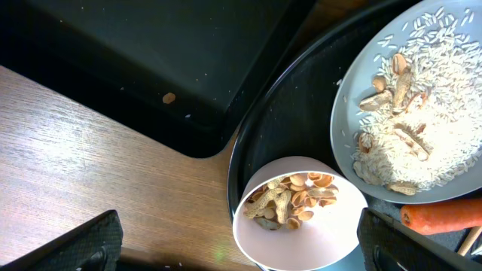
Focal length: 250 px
<question>Please determine the vector pointing from the gripper's fingertips to the carrot, with components in centimeters along the camera axes (x right, y down, z forward).</question>
<answer>(21.1, 4.6, 14.4)</answer>
